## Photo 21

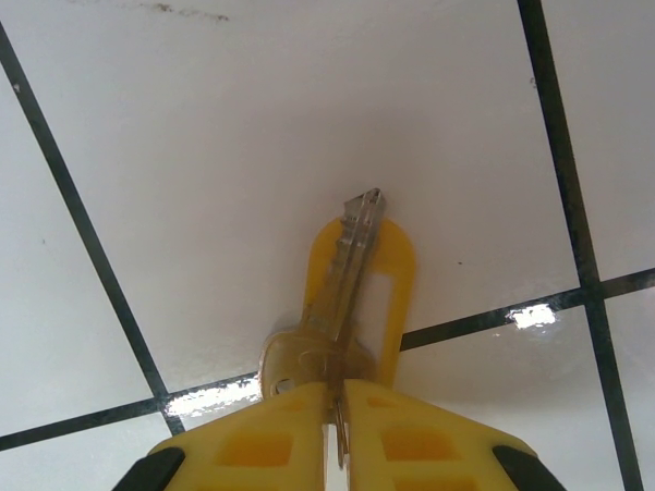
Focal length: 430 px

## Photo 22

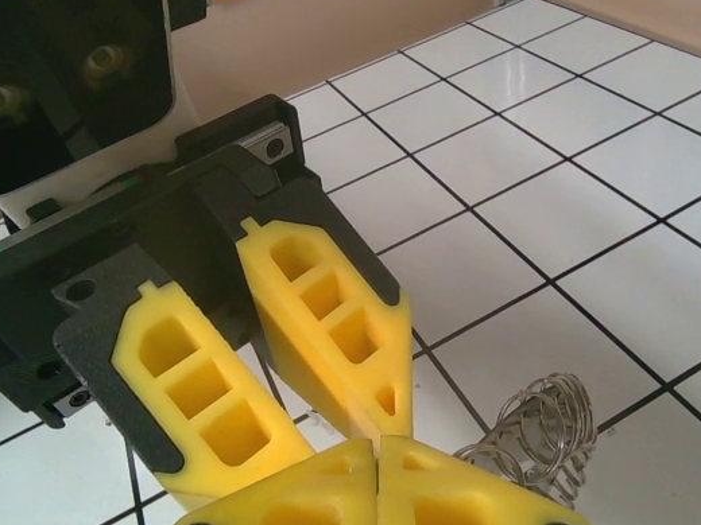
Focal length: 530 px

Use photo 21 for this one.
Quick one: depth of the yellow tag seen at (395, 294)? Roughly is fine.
About 92 millimeters.

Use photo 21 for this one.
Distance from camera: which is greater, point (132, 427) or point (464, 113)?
Point (132, 427).

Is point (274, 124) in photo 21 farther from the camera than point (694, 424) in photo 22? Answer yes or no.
No.

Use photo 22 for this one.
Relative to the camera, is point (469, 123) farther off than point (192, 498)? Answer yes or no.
Yes.

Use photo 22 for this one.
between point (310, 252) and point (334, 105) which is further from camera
Point (334, 105).

